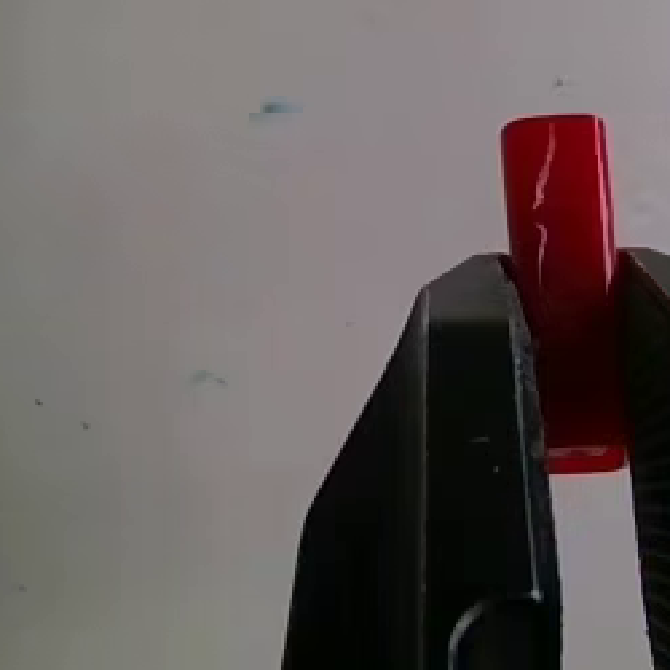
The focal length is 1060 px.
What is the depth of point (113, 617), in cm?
12.4
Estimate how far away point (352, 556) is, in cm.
6.4
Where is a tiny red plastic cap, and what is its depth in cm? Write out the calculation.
Pixel: (556, 154)
Opposite edges: (551, 115), (579, 471)
Apparent span = √((579 − 551)² + (471 − 115)²) = 357 px
True span ≈ 3.3 cm
Distance = focal length × true span / apparent span = 1060 × 3.3 / 357 = 9.8 cm
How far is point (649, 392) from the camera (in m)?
0.083
